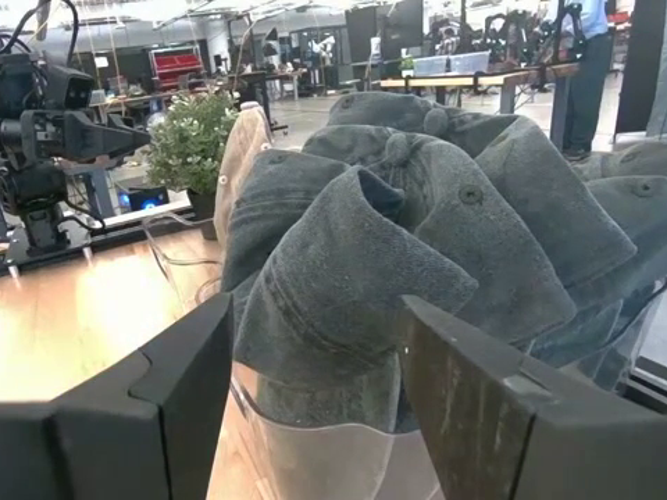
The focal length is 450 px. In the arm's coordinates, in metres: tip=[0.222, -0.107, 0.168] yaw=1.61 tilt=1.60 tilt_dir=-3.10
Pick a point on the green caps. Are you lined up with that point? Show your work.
Green caps: pixel (413, 264)
Where the gripper would land if lowered vertically: below the image
Gap right in the image: about 0.037 m
Gap up in the image: about 0.050 m
Image right, in the arm's axes = (cos(yaw), sin(yaw)) = (cos(1.61), sin(1.61)) = (-0.039, 0.999)
Image up, in the arm's axes = (-sin(yaw), cos(yaw)) = (-0.999, -0.039)
Move = gap right * image right + gap up * image up = 0.037 * (-0.039, 0.999) + 0.050 * (-0.999, -0.039) = (-0.051, 0.035) m
Target = tip + move = (0.222, -0.107) + (-0.051, 0.035) = (0.171, -0.072) m
Length of the move = sqrt((-0.051)^2 + 0.035^2) = 0.062 m
Lined up (within 0.02 m)? 0.062 >= 0.02, so no
